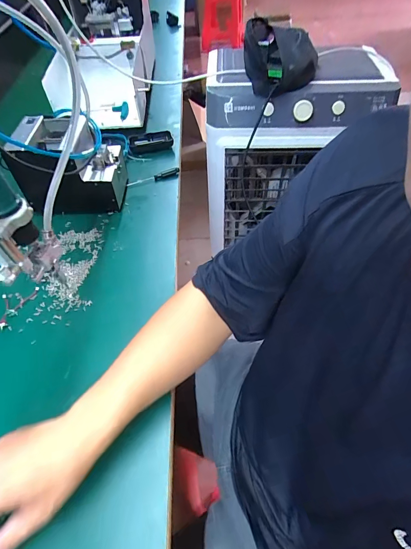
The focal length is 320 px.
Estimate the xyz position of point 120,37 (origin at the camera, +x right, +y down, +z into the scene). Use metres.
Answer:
(-0.215, -0.597, 0.811)

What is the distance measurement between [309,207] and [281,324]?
129 millimetres

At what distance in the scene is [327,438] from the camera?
0.303 m

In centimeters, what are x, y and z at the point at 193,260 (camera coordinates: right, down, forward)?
(-5.4, -6.4, 152.1)

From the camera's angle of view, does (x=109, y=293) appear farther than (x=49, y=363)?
Yes

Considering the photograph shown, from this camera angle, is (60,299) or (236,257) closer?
(236,257)

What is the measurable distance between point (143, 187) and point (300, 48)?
44.8cm

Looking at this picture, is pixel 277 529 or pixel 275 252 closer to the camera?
pixel 275 252

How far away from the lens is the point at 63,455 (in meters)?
0.325

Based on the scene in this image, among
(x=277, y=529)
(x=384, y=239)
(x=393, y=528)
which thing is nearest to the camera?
(x=384, y=239)

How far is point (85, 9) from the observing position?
72.3cm

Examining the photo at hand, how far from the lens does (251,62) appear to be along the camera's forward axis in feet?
2.240

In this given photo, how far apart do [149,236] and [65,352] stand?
266mm

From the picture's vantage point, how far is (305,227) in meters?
0.295

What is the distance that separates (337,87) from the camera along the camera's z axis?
2.155ft

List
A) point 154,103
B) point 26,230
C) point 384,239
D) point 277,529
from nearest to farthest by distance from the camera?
1. point 384,239
2. point 26,230
3. point 277,529
4. point 154,103

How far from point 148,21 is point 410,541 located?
137.1 centimetres

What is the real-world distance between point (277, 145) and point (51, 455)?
0.685 meters

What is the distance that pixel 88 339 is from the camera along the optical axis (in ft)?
1.745

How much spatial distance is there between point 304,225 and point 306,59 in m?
0.536

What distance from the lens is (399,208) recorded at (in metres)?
0.228

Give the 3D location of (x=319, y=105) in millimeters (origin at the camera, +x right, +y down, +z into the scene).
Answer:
(234, -345, 657)

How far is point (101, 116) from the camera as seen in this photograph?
853 millimetres
